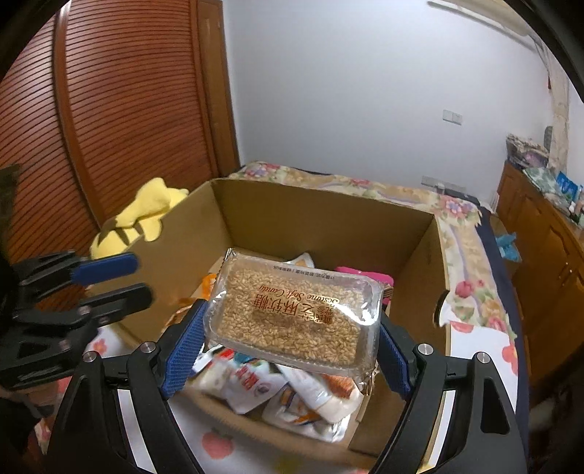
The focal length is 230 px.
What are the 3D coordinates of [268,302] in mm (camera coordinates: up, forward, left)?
(-29, 103, 9)

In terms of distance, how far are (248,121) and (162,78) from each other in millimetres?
1342

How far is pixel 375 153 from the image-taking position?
5.487 feet

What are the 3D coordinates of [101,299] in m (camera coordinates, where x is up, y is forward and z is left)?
(-0.034, 0.095, 0.108)

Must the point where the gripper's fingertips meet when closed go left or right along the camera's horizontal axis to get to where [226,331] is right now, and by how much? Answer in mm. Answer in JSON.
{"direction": "left", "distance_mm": 29}

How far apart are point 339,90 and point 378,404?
1886mm

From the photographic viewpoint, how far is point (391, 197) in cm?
102.1

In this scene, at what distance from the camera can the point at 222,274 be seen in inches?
4.62

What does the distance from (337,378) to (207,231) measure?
0.848 ft

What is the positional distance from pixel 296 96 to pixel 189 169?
1184 millimetres

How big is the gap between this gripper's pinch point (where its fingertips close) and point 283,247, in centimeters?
20.3

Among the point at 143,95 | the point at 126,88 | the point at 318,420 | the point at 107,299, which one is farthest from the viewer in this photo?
the point at 143,95

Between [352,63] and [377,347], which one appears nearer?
[377,347]

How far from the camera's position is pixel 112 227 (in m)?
0.499

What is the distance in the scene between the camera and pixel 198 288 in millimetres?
312

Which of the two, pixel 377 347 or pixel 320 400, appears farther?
pixel 320 400

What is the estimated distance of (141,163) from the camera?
734mm

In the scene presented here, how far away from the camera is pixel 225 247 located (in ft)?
1.175

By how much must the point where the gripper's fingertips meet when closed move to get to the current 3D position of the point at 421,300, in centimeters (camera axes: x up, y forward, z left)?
(-1.7, 4.4, -12.2)

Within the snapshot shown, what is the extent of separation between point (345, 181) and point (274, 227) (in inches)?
37.61

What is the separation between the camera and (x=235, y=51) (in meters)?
1.446

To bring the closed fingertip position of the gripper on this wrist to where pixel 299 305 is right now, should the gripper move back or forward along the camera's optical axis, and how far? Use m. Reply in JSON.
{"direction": "back", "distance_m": 0.031}

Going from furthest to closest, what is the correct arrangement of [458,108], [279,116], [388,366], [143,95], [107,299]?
[279,116] → [458,108] → [143,95] → [107,299] → [388,366]

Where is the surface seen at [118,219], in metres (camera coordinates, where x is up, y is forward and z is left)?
(0.064, 0.514, 0.482)

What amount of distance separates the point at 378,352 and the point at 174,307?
274 mm

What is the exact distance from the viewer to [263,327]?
3.82 inches
